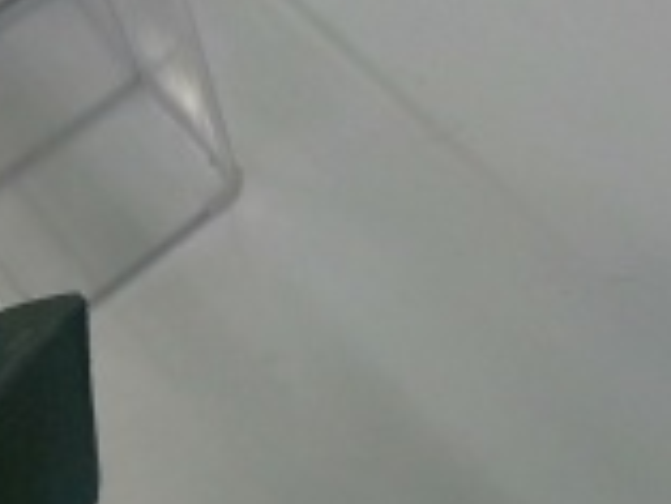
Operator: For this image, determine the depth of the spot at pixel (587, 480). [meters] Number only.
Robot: 0.182
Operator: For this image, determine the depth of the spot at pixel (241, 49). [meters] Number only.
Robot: 0.234
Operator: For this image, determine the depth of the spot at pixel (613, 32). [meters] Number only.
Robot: 0.228
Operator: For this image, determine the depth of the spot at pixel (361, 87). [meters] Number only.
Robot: 0.227
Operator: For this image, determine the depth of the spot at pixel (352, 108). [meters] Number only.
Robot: 0.224
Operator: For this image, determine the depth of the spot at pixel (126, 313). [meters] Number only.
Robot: 0.206
